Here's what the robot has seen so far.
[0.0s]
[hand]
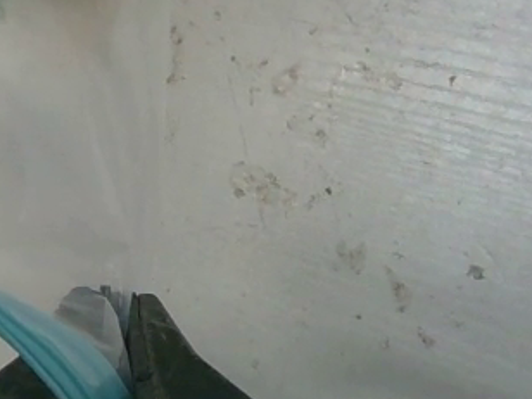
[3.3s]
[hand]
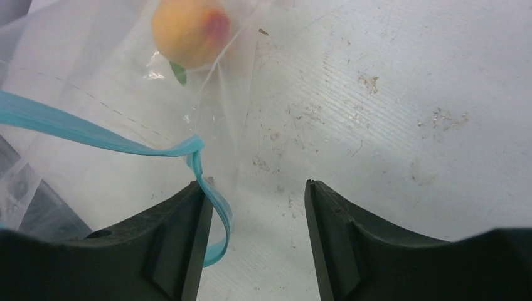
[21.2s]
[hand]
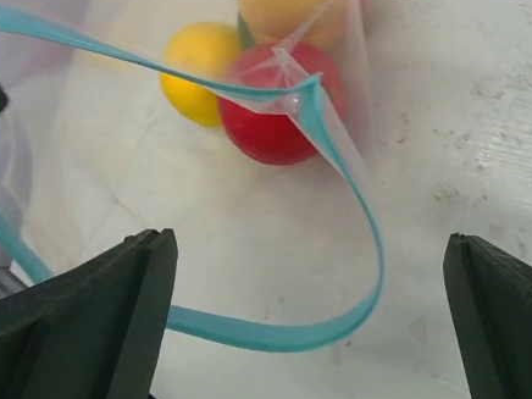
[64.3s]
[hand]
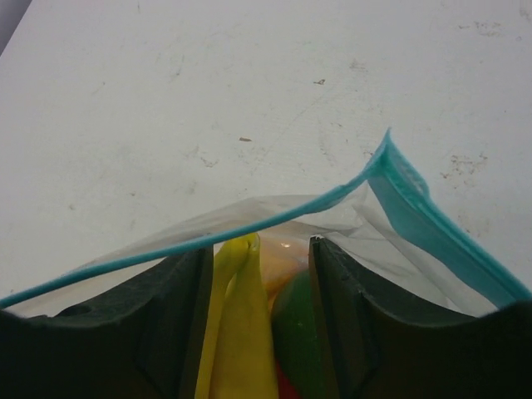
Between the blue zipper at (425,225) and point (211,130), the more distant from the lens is point (211,130).
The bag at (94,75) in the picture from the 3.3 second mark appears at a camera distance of 0.382 meters.
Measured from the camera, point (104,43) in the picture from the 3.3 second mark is 0.374 meters away.
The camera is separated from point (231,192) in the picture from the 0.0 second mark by 0.237 meters.
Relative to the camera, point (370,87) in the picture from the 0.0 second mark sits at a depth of 0.222 meters.
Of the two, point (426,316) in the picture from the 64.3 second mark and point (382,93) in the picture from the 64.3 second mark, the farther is point (382,93) in the picture from the 64.3 second mark.
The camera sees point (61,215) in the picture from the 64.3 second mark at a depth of 0.373 meters.
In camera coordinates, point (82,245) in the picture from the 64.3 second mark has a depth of 0.353 meters.
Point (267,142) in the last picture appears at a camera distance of 0.343 meters.
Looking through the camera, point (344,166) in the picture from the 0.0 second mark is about 0.224 meters away.
